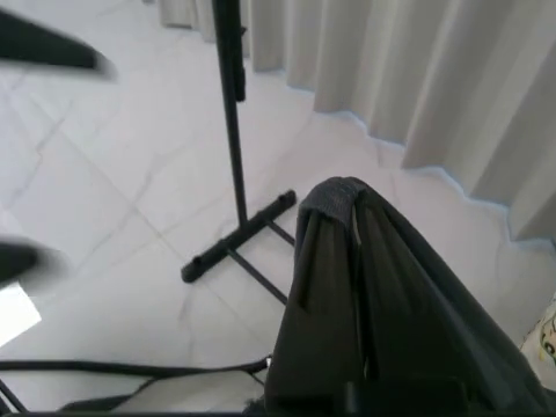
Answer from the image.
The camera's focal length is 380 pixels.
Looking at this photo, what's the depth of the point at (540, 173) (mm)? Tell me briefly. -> 983 mm.
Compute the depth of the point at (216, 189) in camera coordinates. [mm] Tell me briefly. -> 1209 mm or so.
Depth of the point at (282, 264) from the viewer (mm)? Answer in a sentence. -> I'd estimate 1033 mm.
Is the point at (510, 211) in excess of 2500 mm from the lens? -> no
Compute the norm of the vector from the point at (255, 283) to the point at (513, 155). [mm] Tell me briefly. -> approx 817 mm
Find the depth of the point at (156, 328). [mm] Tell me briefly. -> Depth: 929 mm.
